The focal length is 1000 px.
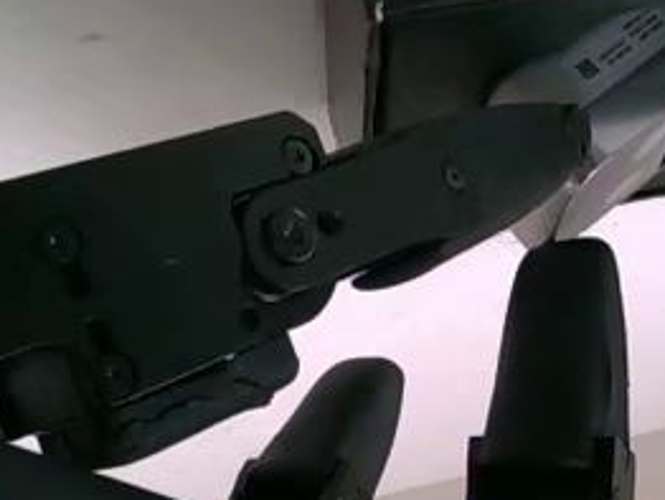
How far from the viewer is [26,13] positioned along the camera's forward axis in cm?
16.7

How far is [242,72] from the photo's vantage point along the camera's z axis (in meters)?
0.186

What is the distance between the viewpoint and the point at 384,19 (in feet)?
0.436

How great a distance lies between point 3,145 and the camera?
0.624 ft

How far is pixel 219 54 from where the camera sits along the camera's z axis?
0.595 feet

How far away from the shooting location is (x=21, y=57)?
0.570ft
